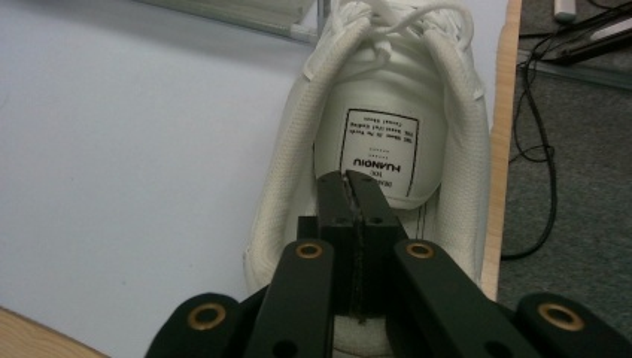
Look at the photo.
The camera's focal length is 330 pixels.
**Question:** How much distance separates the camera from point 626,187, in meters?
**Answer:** 0.888 meters

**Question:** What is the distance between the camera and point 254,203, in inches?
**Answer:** 8.0 inches

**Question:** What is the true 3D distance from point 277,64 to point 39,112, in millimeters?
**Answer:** 185 millimeters

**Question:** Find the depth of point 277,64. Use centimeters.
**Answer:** 25.9 centimeters

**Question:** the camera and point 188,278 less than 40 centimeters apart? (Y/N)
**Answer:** Y

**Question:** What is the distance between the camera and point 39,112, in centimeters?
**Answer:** 24.4 centimeters

